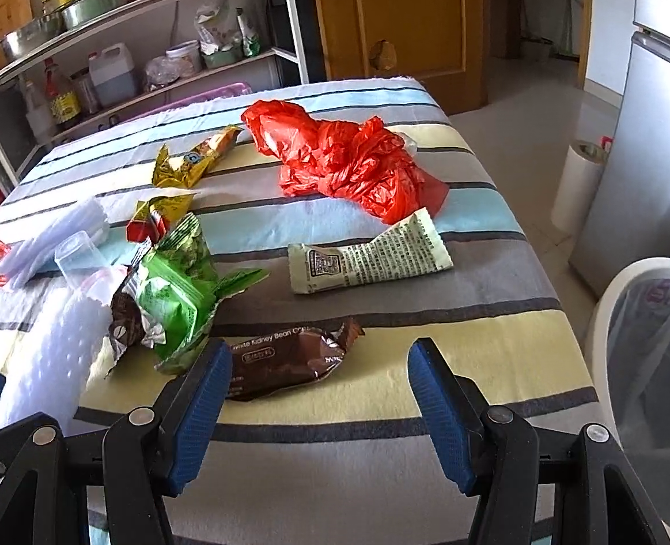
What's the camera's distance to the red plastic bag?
183 millimetres
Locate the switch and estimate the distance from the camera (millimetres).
I can't tell, because I don't see any switch.
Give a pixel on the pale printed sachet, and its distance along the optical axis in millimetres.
[366, 259], 169 millimetres
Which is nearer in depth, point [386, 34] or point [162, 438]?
point [162, 438]
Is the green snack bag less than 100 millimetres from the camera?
no
